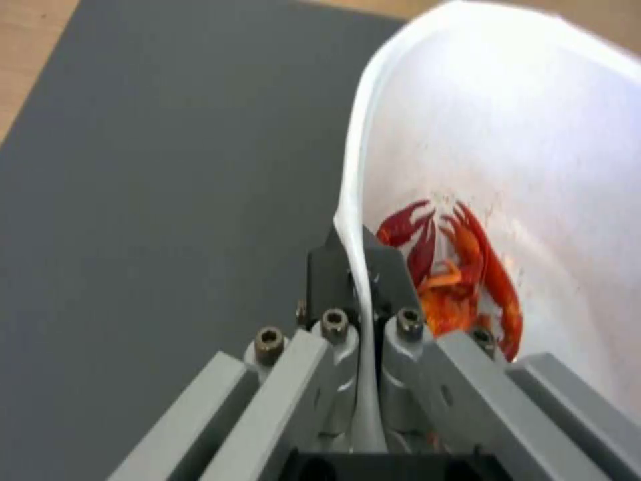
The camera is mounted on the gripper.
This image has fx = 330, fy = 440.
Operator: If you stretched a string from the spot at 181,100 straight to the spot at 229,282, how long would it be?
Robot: 12.6 cm
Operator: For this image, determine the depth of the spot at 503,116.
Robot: 19.5 cm
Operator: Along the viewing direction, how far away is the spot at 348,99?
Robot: 28.2 cm
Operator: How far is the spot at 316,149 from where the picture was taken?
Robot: 24.9 cm
